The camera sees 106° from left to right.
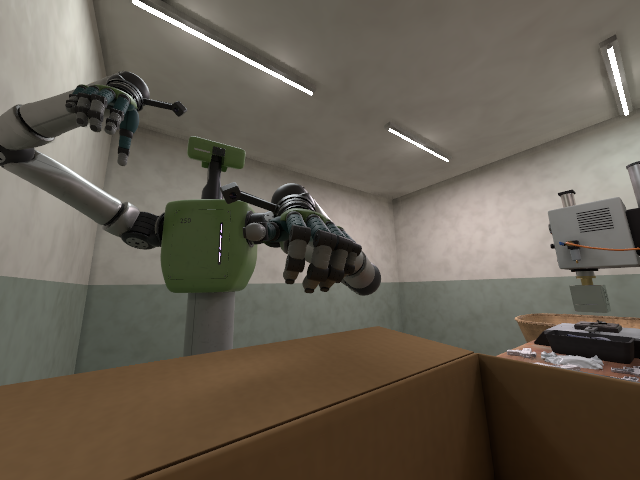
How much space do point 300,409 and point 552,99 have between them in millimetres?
3335

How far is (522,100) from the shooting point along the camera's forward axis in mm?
2251

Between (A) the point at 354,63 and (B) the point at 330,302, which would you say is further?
(B) the point at 330,302

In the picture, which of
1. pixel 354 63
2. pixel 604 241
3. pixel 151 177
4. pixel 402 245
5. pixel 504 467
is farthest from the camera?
pixel 402 245

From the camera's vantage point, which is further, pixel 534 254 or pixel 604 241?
pixel 534 254

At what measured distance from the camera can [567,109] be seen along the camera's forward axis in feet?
7.812

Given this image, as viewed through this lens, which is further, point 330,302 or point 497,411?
point 330,302

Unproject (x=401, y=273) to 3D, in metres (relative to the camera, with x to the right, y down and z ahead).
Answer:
(1.488, 0.612, 4.431)

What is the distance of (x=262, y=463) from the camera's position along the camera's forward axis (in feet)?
0.313

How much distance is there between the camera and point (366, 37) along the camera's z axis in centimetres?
165.1

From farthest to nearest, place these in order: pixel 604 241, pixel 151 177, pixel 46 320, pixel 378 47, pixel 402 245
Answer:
pixel 402 245
pixel 151 177
pixel 378 47
pixel 46 320
pixel 604 241

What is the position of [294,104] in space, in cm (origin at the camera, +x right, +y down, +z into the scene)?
(-23.5, -125.1, 224.0)

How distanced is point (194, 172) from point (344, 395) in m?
3.081

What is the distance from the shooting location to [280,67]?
6.051 ft

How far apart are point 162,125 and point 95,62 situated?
0.903 m

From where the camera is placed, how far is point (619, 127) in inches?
97.26

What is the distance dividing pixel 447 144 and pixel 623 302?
231.8 cm

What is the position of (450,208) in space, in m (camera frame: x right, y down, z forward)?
(2.047, -0.494, 3.807)

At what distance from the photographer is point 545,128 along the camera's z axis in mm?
2667

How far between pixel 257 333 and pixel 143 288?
4.106 feet

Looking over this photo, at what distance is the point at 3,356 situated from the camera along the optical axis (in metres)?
0.899

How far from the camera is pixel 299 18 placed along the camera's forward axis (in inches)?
60.07

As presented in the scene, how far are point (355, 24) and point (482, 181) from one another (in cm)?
288.1
